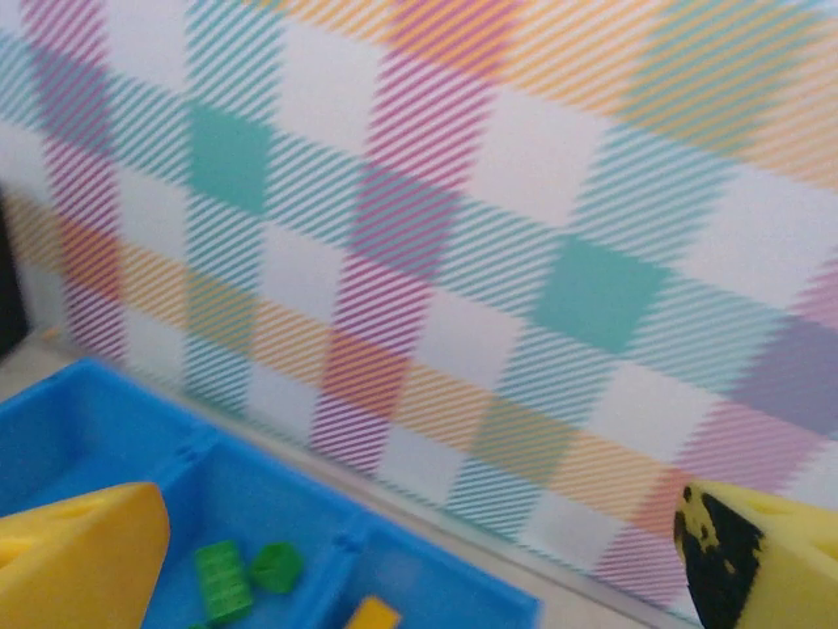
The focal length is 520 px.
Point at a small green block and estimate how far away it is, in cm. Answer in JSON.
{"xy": [278, 566], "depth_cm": 45.2}
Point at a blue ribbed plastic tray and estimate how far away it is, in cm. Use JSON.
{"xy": [85, 431], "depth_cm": 50.1}
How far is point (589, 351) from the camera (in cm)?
44.9
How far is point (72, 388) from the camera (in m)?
0.466
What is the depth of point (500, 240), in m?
0.427
